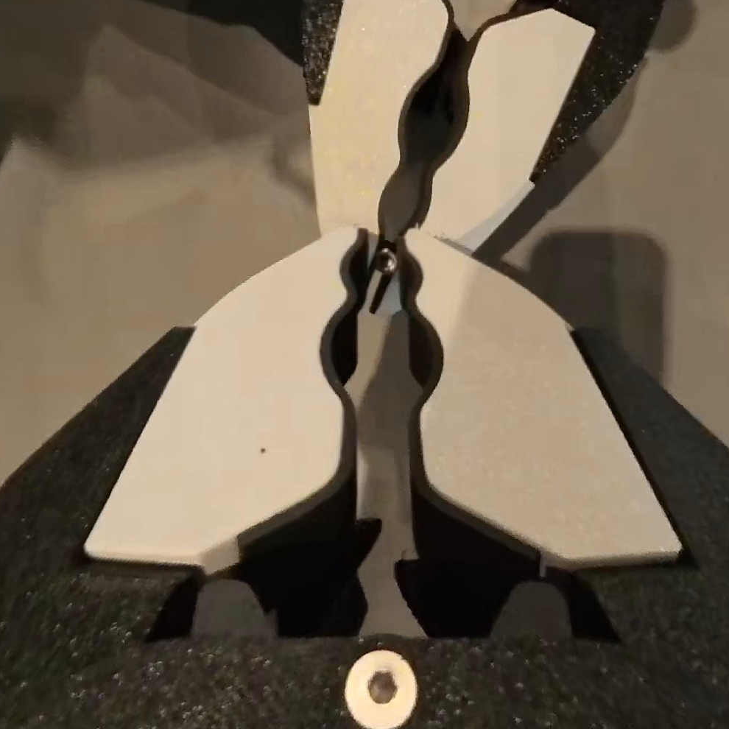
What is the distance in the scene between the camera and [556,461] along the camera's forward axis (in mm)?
74

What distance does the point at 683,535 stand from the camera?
0.067 meters

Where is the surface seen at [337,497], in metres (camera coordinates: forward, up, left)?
(0.072, -0.014, 0.003)

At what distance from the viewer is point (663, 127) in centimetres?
21.9

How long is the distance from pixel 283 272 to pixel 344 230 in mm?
19

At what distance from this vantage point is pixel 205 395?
0.276 feet

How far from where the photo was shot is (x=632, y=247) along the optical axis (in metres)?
0.214

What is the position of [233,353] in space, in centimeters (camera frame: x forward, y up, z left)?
(9.1, 0.3, 1.9)

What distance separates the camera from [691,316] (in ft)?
0.689

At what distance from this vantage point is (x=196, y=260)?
224 mm

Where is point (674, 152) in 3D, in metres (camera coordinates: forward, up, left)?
(0.217, 0.084, -0.122)

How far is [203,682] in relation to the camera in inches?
2.12

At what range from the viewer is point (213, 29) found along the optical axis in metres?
0.236
